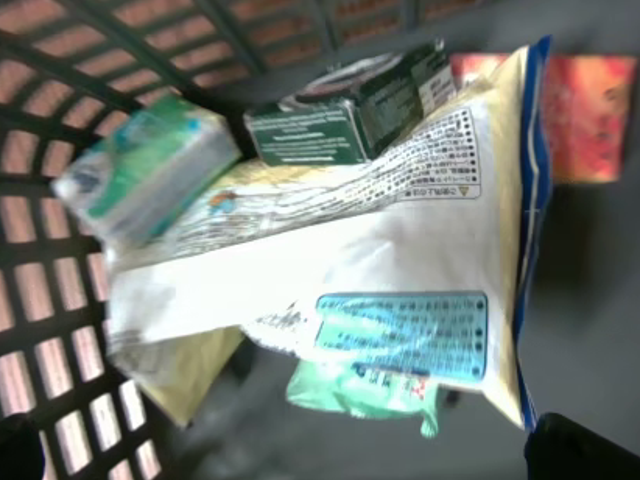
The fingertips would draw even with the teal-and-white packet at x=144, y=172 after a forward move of 14 centimeters.
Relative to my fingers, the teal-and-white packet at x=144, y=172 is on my left.
